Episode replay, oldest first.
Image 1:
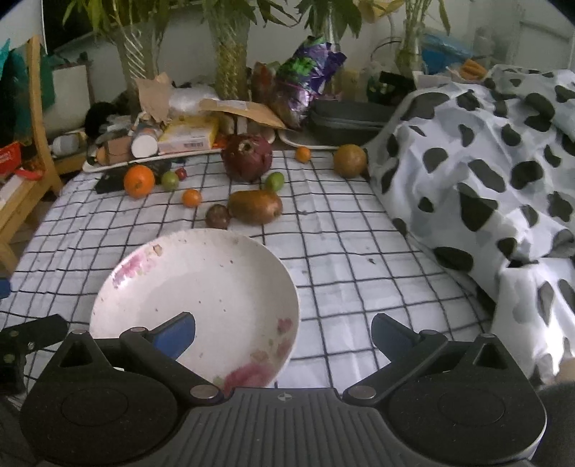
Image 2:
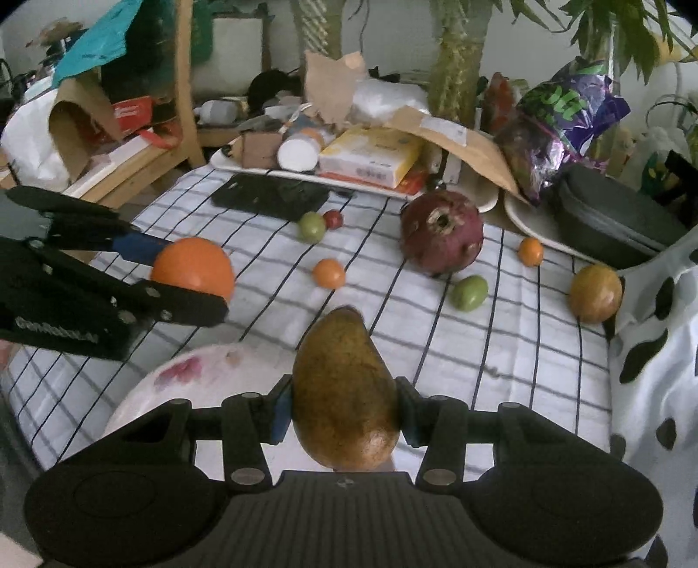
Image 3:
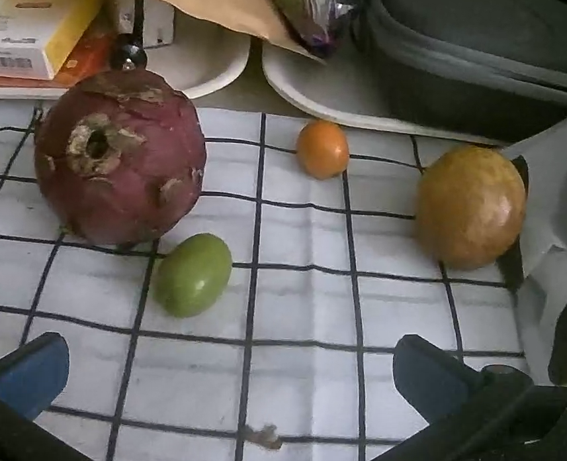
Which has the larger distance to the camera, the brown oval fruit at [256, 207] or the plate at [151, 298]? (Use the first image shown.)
My answer is the brown oval fruit.
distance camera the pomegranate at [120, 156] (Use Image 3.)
It's 6.9 inches away.
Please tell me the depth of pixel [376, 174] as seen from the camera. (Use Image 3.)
I'd estimate 10.6 inches.
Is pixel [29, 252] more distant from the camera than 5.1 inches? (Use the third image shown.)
Yes.
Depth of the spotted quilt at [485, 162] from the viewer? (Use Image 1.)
I'd say 12.9 inches.
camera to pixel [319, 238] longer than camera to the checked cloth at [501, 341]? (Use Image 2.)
Yes.
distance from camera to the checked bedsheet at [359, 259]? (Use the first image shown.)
11.9 inches.
